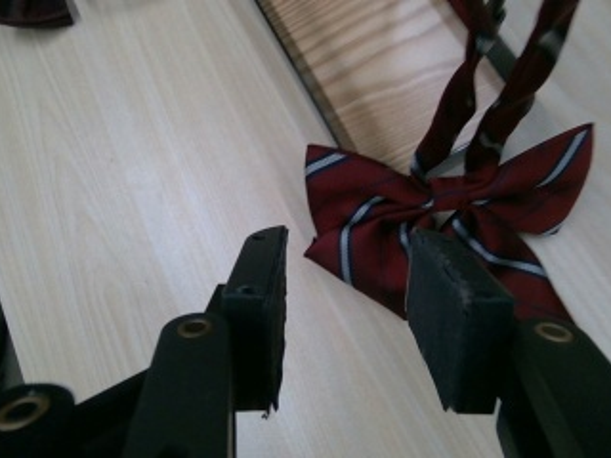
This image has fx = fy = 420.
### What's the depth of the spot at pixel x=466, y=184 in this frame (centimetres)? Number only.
18.8

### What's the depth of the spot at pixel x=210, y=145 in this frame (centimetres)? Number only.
25.5

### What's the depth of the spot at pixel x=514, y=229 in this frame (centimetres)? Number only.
20.5

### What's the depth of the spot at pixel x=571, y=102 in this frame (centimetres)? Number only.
22.6

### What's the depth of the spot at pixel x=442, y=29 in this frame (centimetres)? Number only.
23.2

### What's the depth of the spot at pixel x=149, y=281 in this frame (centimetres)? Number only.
24.7

